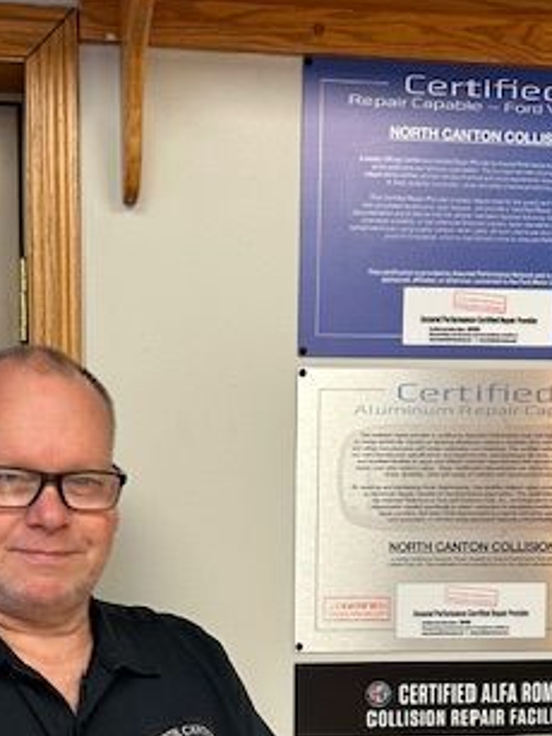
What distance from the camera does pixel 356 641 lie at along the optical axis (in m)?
1.45

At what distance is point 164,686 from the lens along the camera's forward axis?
110 cm

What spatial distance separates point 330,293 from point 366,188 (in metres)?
0.15

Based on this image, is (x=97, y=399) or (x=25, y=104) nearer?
(x=97, y=399)

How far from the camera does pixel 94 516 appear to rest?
3.44ft

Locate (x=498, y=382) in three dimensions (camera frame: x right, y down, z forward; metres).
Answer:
(0.31, 0.02, 1.52)

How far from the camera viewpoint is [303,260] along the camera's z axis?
1.48 m

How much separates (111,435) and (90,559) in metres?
0.14

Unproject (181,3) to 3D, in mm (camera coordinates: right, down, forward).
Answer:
(-126, -463, 1421)

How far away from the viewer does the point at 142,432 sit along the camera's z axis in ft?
4.61

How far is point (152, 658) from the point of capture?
3.72 ft

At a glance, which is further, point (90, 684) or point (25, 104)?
point (25, 104)

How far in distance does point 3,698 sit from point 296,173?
2.71ft

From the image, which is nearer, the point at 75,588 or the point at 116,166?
the point at 75,588

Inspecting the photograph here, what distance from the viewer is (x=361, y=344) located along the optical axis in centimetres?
148

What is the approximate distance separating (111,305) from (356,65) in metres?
0.47

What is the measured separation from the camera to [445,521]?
1493 millimetres

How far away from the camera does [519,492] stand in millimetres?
1518

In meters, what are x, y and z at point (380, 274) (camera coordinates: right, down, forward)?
(0.14, -0.12, 1.50)

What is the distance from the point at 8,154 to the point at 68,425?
0.60 m

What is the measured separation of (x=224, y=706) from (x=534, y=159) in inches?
35.1
